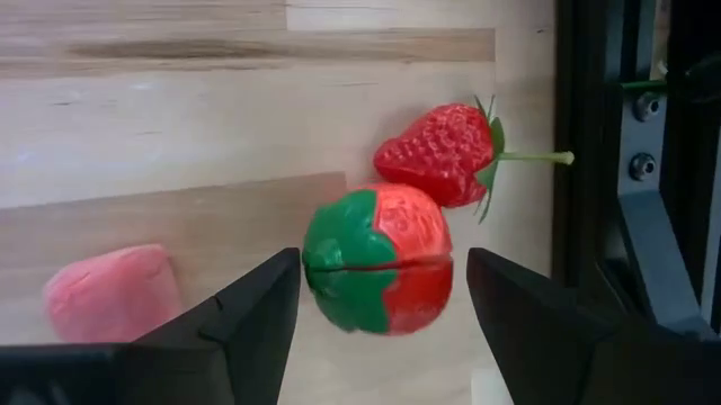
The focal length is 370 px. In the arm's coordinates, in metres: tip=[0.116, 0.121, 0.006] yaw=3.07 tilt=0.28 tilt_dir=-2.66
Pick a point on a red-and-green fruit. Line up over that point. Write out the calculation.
Red-and-green fruit: at (377, 276)
Spot straight below the gripper: (393, 263)
Error right in the image ≈ -0.010 m
Error up in the image ≈ 0.003 m
Image right, in the arm's axes = (cos(yaw), sin(yaw)) = (cos(3.07), sin(3.07)) = (-0.997, 0.072)
Image up, in the arm's axes = (-sin(yaw), cos(yaw)) = (-0.072, -0.997)
Move = error right · image right + error up · image up = -0.010 · (-0.997, 0.072) + 0.003 · (-0.072, -0.997) = (0.010, -0.004) m
New position = tip + move = (0.116, 0.121) + (0.010, -0.004) = (0.126, 0.117) m
Distance to move = √(0.010² + (-0.004)²) = 0.011 m
Lined up already (within 0.02 m)? 0.011 < 0.02, so yes
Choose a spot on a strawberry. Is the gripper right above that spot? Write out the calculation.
Strawberry: at (439, 158)
Spot straight below the gripper: (393, 263)
Error right in the image ≈ 0.012 m
Error up in the image ≈ 0.031 m
Image right, in the arm's axes = (cos(yaw), sin(yaw)) = (cos(3.07), sin(3.07)) = (-0.997, 0.072)
Image up, in the arm's axes = (-sin(yaw), cos(yaw)) = (-0.072, -0.997)
Move = error right · image right + error up · image up = 0.012 · (-0.997, 0.072) + 0.031 · (-0.072, -0.997) = (-0.014, -0.030) m
New position = tip + move = (0.116, 0.121) + (-0.014, -0.030) = (0.102, 0.091) m
Distance to move = √((-0.014)² + (-0.030)²) = 0.033 m
Lined up (within 0.02 m)? 0.033 ≥ 0.02, so no
